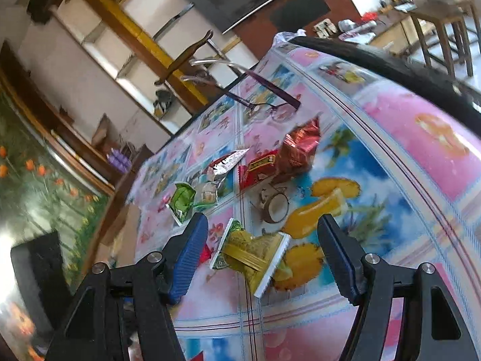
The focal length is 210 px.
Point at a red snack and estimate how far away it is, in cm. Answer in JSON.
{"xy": [261, 167], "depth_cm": 24.1}
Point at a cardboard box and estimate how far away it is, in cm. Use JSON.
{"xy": [117, 238], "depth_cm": 39.8}
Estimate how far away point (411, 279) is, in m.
0.059
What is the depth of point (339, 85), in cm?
22.5
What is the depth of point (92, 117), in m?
1.481
